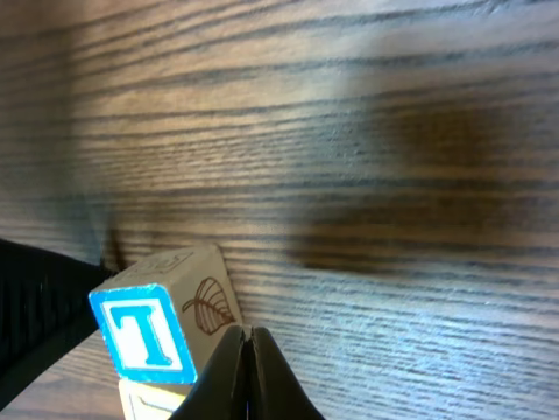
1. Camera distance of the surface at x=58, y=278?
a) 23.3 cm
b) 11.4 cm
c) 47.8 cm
b)
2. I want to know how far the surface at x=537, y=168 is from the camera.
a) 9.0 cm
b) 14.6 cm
a)
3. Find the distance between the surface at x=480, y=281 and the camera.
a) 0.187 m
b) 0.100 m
b)
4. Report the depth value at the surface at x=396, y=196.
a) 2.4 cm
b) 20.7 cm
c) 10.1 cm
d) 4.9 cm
c)
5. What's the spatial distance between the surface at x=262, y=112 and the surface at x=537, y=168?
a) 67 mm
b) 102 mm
a)
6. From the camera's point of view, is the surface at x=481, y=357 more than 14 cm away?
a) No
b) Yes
a)
